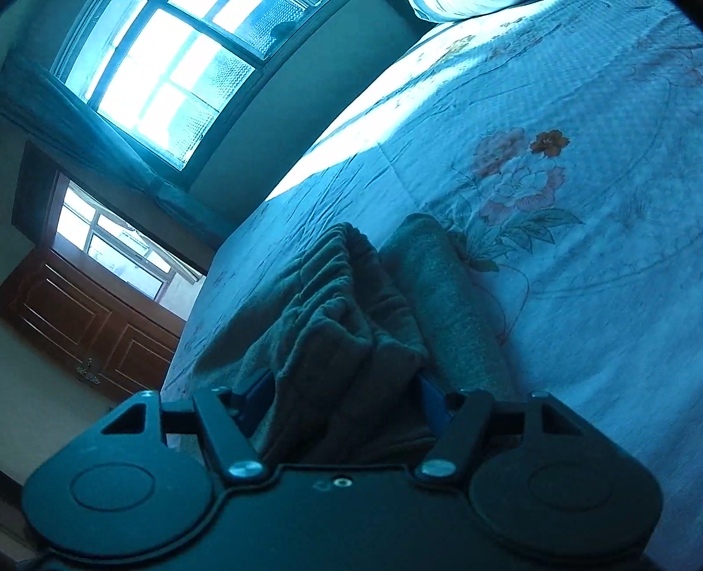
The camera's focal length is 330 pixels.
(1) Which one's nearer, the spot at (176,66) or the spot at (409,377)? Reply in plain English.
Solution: Comparing how far the spot at (176,66) and the spot at (409,377) are from the camera, the nearer is the spot at (409,377).
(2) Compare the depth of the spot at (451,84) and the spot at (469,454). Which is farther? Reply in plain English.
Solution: For the spot at (451,84) versus the spot at (469,454), the deeper object is the spot at (451,84).
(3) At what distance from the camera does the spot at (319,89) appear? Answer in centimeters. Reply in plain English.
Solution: The camera is separated from the spot at (319,89) by 140 cm.
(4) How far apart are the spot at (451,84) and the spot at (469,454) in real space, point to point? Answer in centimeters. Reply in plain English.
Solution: The actual distance between the spot at (451,84) and the spot at (469,454) is close to 48 cm.
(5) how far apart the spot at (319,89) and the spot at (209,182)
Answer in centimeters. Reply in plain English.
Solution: Between the spot at (319,89) and the spot at (209,182), the distance is 79 cm.
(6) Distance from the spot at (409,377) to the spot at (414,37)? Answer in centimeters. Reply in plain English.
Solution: The direct distance between the spot at (414,37) and the spot at (409,377) works out to 178 cm.
